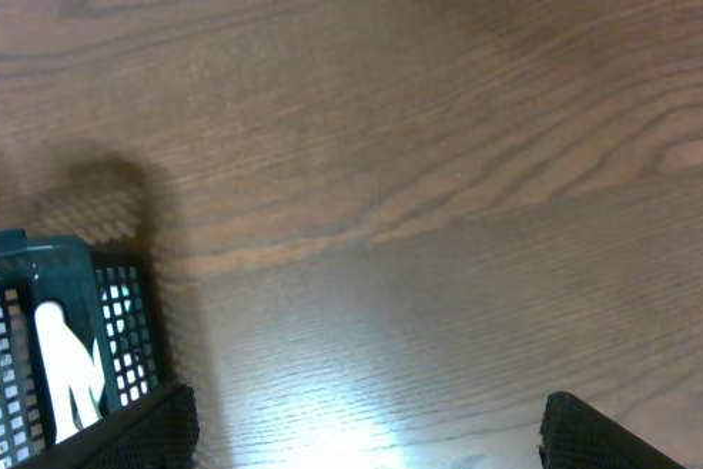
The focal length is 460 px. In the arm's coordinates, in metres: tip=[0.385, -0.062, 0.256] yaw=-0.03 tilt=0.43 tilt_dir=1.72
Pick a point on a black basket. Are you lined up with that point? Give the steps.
Black basket: at (3, 271)
Going straight down, the gripper lands at: (395, 297)
Error right in the picture: about -0.295 m
Error up in the picture: about 0.019 m
Picture right, in the arm's axes = (cos(yaw), sin(yaw)) = (cos(-0.03), sin(-0.03)) = (1.000, -0.030)
Picture up, in the arm's axes = (-sin(yaw), cos(yaw)) = (0.030, 1.000)
Move = error right * picture right + error up * picture up = -0.295 * (1.000, -0.030) + 0.019 * (0.030, 1.000) = (-0.294, 0.028) m
Goal = tip + move = (0.385, -0.062) + (-0.294, 0.028) = (0.091, -0.034) m
Length of the move = sqrt((-0.294)^2 + 0.028^2) = 0.295 m
Lined up (within 0.02 m)? 0.295 >= 0.02, so no
